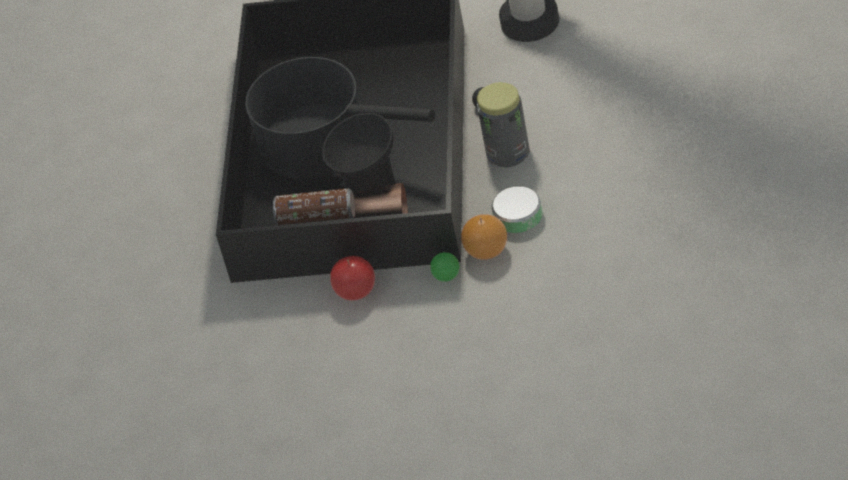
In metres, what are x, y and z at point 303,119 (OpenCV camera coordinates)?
(-0.220, -0.220, 4.252)

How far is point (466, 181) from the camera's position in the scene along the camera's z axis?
4.08 m

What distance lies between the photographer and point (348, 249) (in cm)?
393.4

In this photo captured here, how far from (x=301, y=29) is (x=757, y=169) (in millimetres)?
925

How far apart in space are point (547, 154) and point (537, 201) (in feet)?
0.51

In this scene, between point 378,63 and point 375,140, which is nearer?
point 375,140

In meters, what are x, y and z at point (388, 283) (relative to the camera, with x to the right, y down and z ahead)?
(-0.060, 0.074, 3.941)

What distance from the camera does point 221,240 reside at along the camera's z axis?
3925mm

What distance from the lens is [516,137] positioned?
404.2 cm

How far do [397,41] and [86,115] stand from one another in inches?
23.60

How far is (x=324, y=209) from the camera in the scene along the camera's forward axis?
155.26 inches

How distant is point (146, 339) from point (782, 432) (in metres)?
1.09

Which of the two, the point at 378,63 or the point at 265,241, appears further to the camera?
the point at 378,63

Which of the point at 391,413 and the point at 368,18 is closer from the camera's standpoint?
the point at 391,413

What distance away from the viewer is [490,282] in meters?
3.91

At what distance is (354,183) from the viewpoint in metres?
4.04

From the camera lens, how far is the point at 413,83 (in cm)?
428.0
